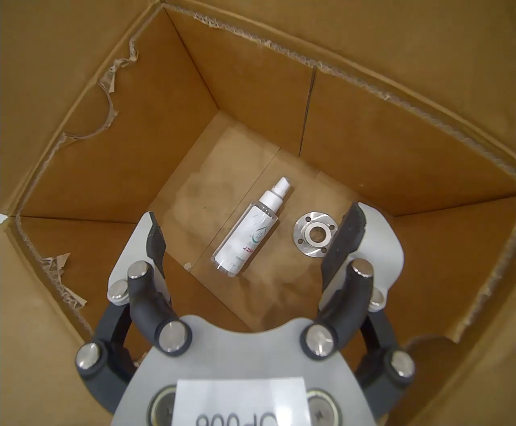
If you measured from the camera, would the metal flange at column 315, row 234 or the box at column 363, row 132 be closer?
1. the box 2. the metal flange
1. the box
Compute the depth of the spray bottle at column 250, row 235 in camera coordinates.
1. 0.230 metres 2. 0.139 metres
1. 0.230 metres
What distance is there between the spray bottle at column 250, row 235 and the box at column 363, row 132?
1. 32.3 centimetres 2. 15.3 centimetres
2. 15.3 centimetres
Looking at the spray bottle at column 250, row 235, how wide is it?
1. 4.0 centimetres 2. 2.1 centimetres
1. 4.0 centimetres
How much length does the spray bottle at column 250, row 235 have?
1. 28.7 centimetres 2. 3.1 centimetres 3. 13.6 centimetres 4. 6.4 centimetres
3. 13.6 centimetres
